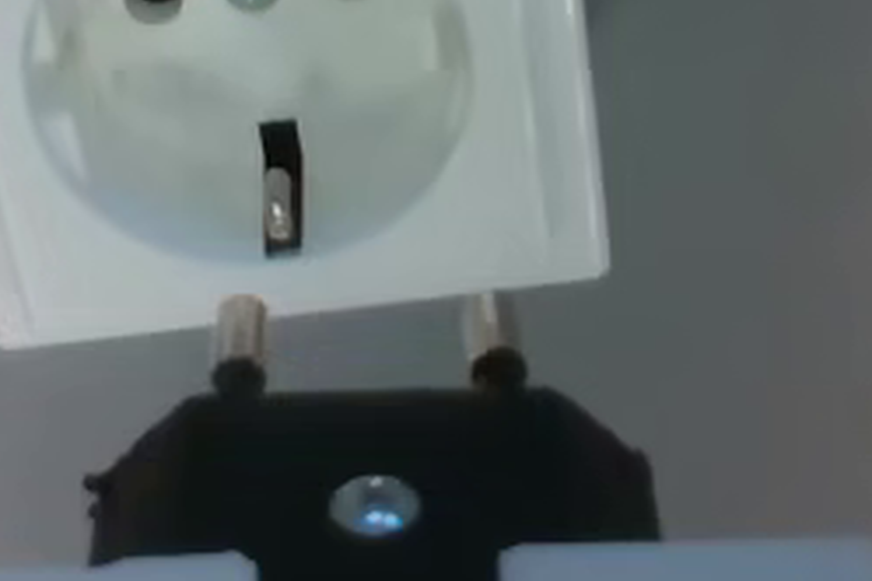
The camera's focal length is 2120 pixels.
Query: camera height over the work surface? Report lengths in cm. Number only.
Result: 21.5
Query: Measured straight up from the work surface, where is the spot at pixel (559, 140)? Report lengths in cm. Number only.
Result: 5.0
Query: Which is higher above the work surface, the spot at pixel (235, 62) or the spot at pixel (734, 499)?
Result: spot at pixel (235, 62)
